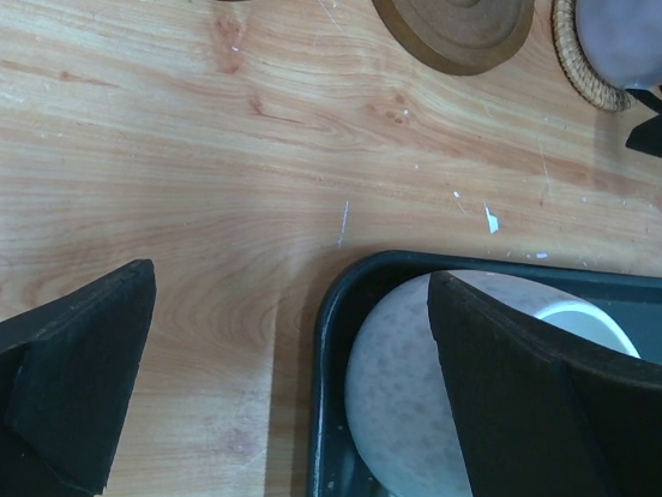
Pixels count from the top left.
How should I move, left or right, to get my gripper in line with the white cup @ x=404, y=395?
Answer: Right
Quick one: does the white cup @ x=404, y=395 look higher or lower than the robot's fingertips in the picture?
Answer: Lower
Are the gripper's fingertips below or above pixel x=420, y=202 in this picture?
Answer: Below
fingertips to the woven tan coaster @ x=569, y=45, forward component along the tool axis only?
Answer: 190 millimetres
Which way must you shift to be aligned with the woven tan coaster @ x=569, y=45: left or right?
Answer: Right
